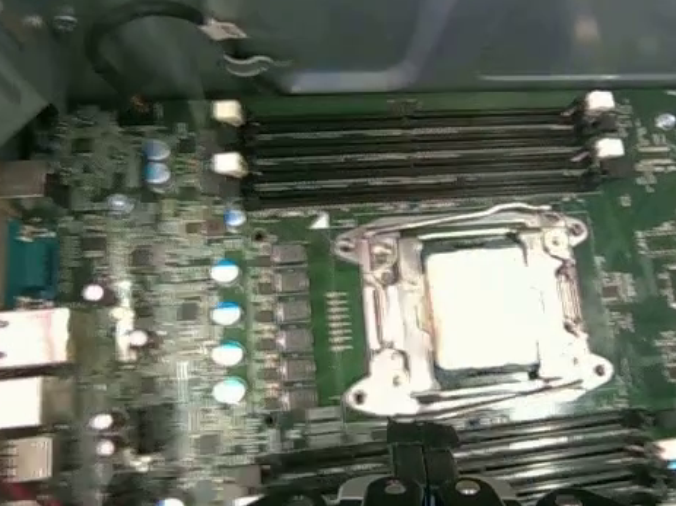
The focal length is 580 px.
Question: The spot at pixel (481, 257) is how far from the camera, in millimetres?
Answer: About 219 millimetres.

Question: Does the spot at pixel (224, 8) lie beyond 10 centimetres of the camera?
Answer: Yes.

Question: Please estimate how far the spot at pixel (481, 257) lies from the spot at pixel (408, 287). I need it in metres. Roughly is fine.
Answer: That's roughly 0.03 metres.

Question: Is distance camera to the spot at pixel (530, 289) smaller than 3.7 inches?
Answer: No.

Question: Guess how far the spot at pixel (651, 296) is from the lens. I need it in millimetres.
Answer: Depth: 230 millimetres.

